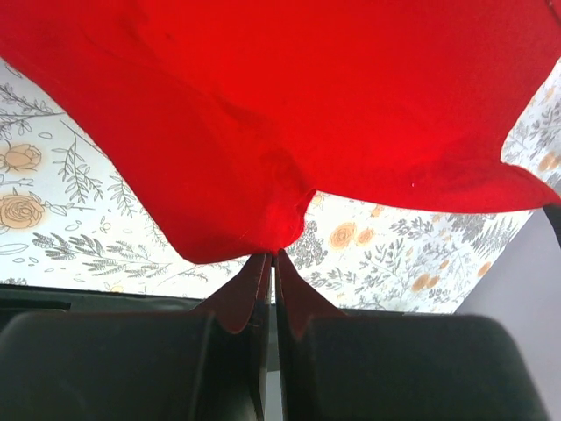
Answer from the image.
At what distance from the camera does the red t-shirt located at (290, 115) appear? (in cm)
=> 29.5 cm
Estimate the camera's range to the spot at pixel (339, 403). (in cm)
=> 2.8 cm
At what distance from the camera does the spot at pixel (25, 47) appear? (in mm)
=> 188 mm
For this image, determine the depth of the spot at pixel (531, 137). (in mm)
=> 520 mm
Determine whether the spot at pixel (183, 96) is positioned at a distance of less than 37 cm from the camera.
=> Yes
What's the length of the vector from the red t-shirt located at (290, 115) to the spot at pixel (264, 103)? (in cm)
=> 2.7 cm
